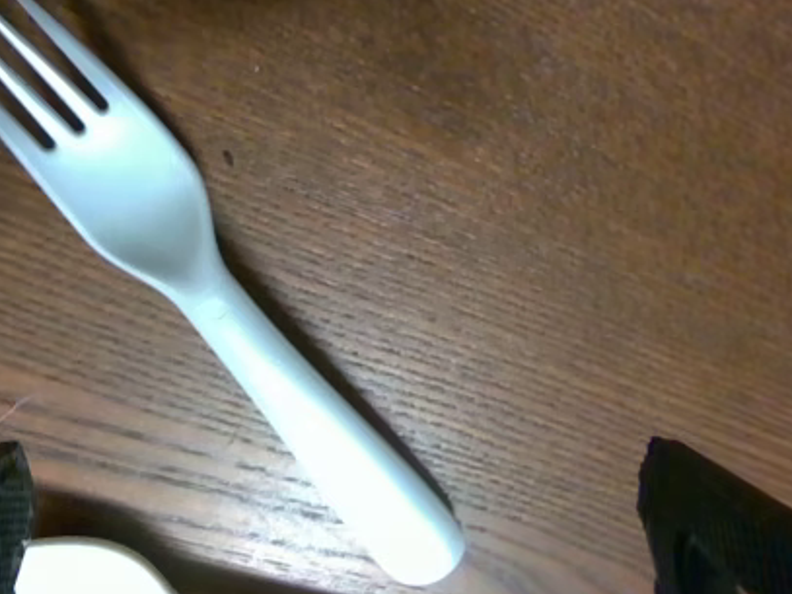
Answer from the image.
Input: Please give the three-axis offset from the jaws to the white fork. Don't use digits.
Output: Left four centimetres, then up three centimetres, then forward four centimetres.
